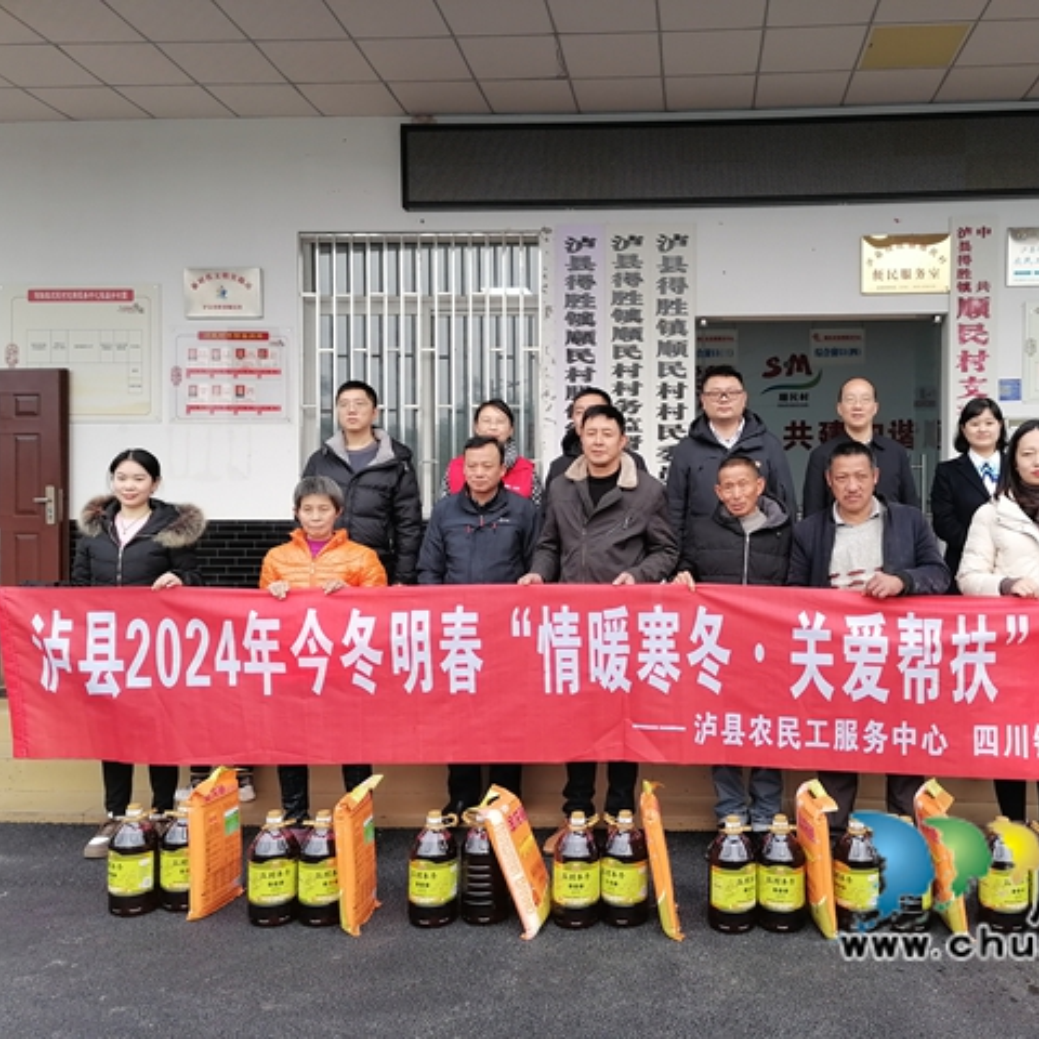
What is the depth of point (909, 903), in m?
3.335
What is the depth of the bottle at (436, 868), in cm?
343.0
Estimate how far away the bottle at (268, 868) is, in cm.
344.0
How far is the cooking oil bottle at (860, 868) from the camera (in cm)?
341.0
